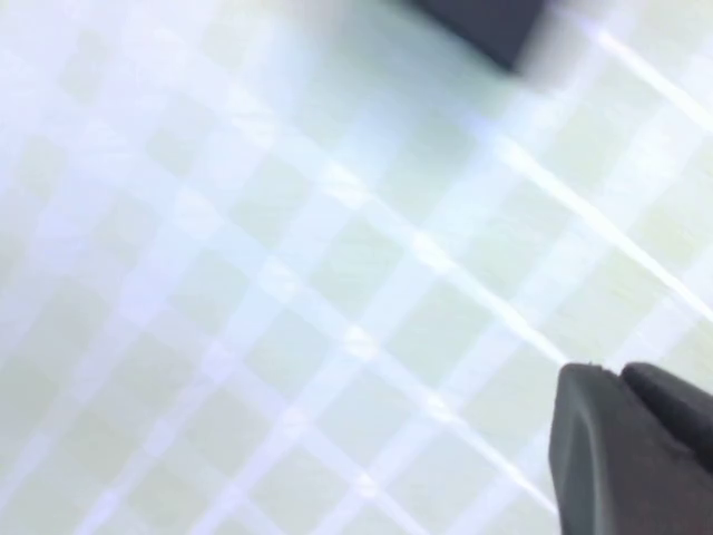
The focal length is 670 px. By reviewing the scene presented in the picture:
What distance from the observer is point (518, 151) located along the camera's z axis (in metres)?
0.237

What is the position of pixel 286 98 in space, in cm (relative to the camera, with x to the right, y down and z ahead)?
(-2.4, -6.7, 25.2)

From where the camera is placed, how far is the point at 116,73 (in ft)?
0.857

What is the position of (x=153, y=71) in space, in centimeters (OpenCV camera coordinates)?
(-7.6, -7.8, 25.8)

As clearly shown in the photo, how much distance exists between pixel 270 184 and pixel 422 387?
0.336ft

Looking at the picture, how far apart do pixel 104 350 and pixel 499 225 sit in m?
0.179

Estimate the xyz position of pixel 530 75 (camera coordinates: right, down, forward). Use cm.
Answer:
(6.0, -6.8, 22.9)

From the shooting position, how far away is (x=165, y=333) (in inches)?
11.45

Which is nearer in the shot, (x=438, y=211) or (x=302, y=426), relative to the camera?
(x=438, y=211)

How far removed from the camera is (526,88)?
23.1 centimetres

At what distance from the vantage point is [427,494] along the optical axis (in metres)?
0.285

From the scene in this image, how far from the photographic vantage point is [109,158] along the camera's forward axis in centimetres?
27.3

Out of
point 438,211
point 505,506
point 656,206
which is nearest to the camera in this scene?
point 656,206

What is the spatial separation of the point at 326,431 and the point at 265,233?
0.292 feet

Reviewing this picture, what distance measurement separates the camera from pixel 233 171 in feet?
0.868

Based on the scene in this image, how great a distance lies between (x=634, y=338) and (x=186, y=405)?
0.612ft

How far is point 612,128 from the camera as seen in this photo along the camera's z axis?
0.743ft

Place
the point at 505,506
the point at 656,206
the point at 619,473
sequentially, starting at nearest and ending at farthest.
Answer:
1. the point at 619,473
2. the point at 656,206
3. the point at 505,506

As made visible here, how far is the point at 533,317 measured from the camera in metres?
0.256

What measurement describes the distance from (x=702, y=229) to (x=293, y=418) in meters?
0.174

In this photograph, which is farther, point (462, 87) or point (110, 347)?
point (110, 347)

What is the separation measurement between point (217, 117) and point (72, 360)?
0.131 metres

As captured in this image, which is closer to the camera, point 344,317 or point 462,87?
point 462,87
